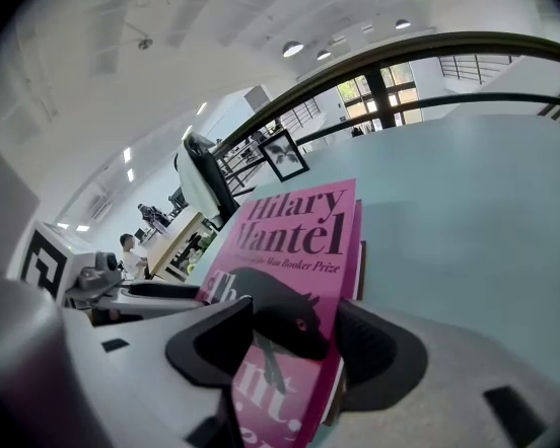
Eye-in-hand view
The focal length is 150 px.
[request] Can you tell how far pixel (413, 184) is from the camera? A rough figure will do.
[reply] It's roughly 21 cm from the lens.
[request] I'd like the distance from the camera to the pink cover at (296, 234). A rough figure will do. If something is missing from the image, reply "n/a".
[reply] Depth: 14 cm.
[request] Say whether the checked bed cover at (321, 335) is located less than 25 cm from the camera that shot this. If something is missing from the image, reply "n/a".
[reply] n/a
